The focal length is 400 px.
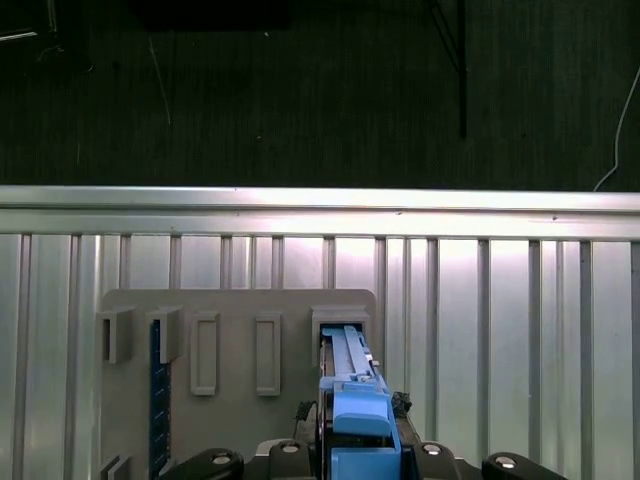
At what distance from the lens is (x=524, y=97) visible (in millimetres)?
1086

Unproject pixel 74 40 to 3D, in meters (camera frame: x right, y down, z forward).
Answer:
(-0.700, -0.581, 1.116)

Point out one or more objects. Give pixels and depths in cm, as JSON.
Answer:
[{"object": "holder plate", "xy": [235, 306], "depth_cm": 29.2}, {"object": "disk", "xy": [348, 364], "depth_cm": 18.4}]

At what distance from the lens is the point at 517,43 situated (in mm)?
1090

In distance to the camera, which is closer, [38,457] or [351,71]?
[38,457]

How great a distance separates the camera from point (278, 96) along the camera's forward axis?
3.606 feet

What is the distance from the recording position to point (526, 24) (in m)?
1.092

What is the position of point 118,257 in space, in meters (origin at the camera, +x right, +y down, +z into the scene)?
(-0.154, 0.010, 0.302)

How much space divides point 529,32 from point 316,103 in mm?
627

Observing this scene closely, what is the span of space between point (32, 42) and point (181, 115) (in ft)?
1.567

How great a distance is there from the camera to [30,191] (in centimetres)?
30.1

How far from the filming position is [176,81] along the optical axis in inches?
43.70

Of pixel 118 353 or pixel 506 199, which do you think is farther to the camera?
pixel 506 199

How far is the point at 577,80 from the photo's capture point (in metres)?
1.091

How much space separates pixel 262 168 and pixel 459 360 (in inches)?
35.11

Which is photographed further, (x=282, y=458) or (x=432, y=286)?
(x=432, y=286)

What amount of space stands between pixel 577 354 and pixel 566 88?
1.061 m

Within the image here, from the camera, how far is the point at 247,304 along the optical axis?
292mm
